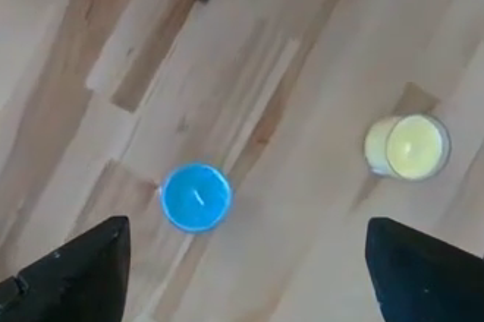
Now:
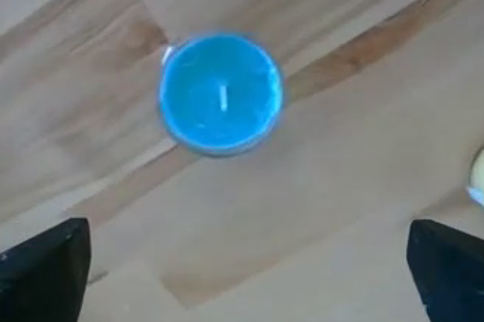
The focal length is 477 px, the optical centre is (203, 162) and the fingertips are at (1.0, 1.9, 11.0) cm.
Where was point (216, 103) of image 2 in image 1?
[197, 202]
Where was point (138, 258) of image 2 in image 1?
[210, 319]
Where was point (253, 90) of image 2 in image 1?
[211, 185]
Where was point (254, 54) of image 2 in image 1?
[201, 169]
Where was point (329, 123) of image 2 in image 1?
[269, 180]
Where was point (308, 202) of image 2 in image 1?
[286, 230]
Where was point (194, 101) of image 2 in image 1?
[186, 207]
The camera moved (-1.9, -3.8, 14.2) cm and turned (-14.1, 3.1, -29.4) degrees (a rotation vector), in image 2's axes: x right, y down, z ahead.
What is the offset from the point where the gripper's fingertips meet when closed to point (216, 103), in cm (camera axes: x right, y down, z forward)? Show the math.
In image 1: (197, 202)
Lens distortion: small
Without the rotation = (197, 202) rotated by (14.1, -3.1, 29.4) degrees = (183, 74)
Shift in x = 183 − 216 = -33 px
Pixels from centre = 183 − 203 = -20 px
Depth = (focal length × move right − pixels from centre × move ahead) ÷ shift = (477 × (-1.9) − (-20) × 14.2) ÷ (-33) = (-906.3 − (-284)) ÷ (-33) = -622.3 ÷ (-33) = 18.9 cm
Right of the camera = (x − centre x) × depth ÷ focal length = (216 − 203) × 18.9 ÷ 477 = 0.5 cm
Down from the camera = (y − centre y) × depth ÷ focal length = (103 − 162) × 18.9 ÷ 477 = -2.3 cm
Offset = (right, down, depth) − fingertips = (0.5, -2.3, 18.9) − (1.0, 1.9, 11.0) = (-0.5, -4.2, 7.9) cm
Is that point where the fingertips would close? no
